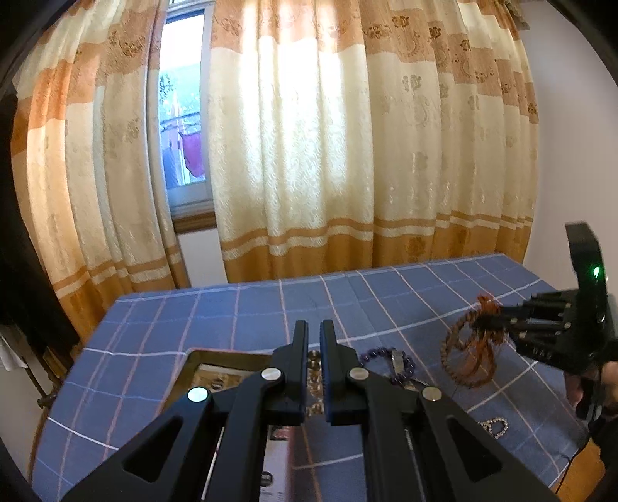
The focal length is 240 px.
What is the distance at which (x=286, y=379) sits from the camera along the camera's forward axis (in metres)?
0.076

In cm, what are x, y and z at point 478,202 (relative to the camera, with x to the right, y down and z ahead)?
(86.1, -33.1, 96.9)

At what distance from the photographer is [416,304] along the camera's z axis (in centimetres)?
42.5

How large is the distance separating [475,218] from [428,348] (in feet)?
3.374

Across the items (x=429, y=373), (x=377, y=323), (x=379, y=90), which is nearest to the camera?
(x=429, y=373)

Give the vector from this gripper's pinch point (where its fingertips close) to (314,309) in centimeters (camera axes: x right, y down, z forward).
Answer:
(0.7, 4.4, 30.0)

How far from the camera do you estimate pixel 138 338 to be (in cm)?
34.3

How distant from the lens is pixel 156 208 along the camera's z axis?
26.20 inches

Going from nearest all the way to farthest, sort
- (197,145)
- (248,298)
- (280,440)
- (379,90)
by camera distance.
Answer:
1. (280,440)
2. (248,298)
3. (379,90)
4. (197,145)

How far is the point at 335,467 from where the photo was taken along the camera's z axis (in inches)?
6.97

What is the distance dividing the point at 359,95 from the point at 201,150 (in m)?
0.612

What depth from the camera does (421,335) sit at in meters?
0.349

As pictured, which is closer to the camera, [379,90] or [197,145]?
[379,90]

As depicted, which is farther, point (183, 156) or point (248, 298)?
point (183, 156)

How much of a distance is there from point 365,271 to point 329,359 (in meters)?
0.480

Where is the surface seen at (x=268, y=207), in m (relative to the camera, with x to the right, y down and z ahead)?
(-0.134, -0.182, 0.719)

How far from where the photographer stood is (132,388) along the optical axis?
24.6 cm

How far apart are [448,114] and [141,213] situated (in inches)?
48.68

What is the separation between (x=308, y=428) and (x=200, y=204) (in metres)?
0.858

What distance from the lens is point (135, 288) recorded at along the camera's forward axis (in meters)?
0.680

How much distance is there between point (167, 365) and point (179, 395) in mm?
87

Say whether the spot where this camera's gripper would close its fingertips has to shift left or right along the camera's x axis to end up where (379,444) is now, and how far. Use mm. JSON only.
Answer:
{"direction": "right", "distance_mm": 18}

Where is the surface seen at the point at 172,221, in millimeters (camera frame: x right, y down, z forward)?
(-501, -162, 740)

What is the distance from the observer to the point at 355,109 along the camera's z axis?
662 millimetres

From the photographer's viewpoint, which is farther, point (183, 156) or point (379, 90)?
point (183, 156)

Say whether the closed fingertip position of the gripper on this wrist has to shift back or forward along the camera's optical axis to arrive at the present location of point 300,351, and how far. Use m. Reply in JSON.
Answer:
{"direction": "back", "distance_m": 0.040}

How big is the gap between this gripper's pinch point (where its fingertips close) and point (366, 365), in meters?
0.219
